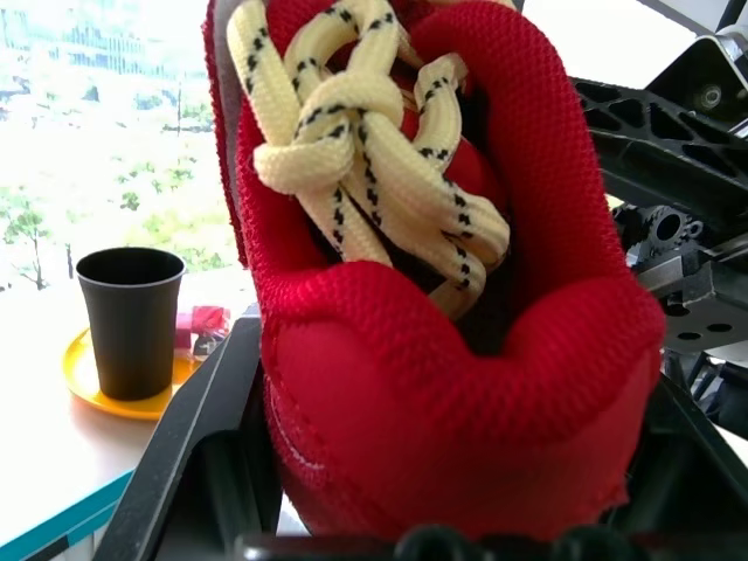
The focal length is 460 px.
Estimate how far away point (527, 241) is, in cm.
6.4
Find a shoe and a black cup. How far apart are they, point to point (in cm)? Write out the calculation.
Shoe: pixel (556, 332), depth ≈ 5.4 cm
Black cup: pixel (146, 327), depth ≈ 38.1 cm
Offset across the image ≈ 21.2 cm
Depth offset = 38.1 - 5.4 = 32.7 cm
Straight-line distance = sqrt(offset across the image^2 + depth offset^2) = sqrt(21.2^2 + 32.7^2) = 39.0 cm
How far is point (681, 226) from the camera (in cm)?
11.3
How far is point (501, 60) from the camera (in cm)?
6.1
